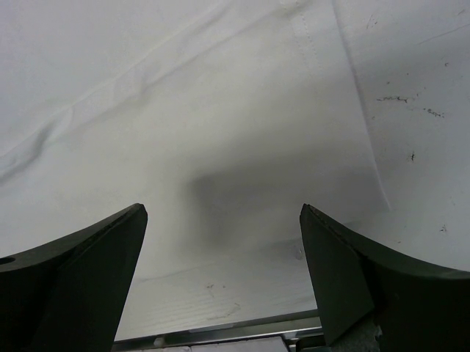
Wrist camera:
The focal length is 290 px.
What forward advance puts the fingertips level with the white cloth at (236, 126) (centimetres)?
5.0

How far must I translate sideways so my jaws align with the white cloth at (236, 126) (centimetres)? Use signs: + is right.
0.6

